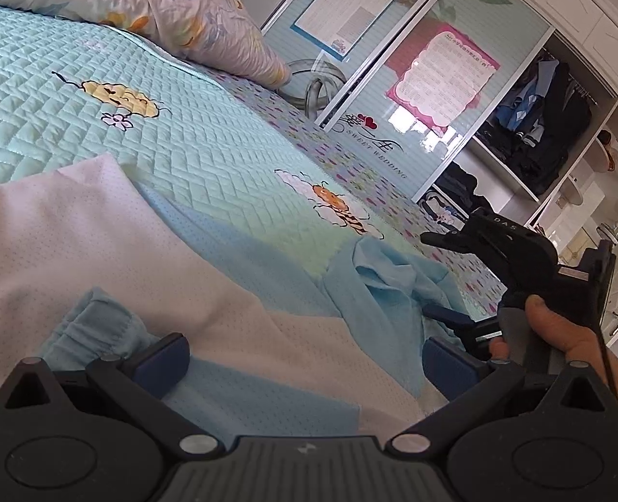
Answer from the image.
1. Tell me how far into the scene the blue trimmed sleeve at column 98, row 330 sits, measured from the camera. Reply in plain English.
The blue trimmed sleeve at column 98, row 330 sits 10.3 centimetres from the camera.
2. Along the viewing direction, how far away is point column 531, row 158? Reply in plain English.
In this image, the depth of point column 531, row 158 is roughly 195.5 centimetres.
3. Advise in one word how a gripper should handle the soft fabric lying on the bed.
Gently
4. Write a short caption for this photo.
Handling clothing on a bed
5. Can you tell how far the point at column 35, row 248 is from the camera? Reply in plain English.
From the lens, the point at column 35, row 248 is about 11.7 centimetres away.
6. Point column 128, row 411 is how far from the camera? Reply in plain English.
In this image, the depth of point column 128, row 411 is roughly 6.9 centimetres.
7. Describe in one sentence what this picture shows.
A pale pink and light blue garment lies on a quilted bed with cartoon bee designs, with gripper jaws in the foreground, a hand holding another black gripper device at the right, and an open wardrobe behind.
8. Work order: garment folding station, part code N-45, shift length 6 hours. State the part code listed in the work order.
N-45
